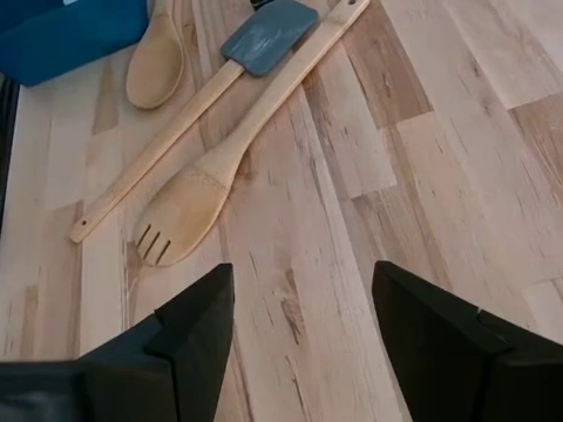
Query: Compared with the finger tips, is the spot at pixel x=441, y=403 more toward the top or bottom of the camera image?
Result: bottom
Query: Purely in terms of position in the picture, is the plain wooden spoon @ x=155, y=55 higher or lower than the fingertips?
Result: higher
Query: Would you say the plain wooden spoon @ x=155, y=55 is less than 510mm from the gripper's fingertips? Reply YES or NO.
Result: YES
